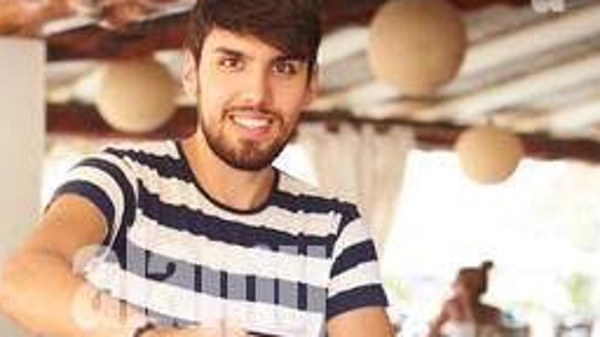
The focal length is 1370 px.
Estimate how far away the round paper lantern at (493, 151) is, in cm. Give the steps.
Endpoints: (455, 153), (524, 153)
Physical size ≈ 33.5 cm
Apparent size = 524 - 455 = 69 px
Distance = focal length * physical size / apparent size = 1370 * 33.5 / 69 = 665.1 cm
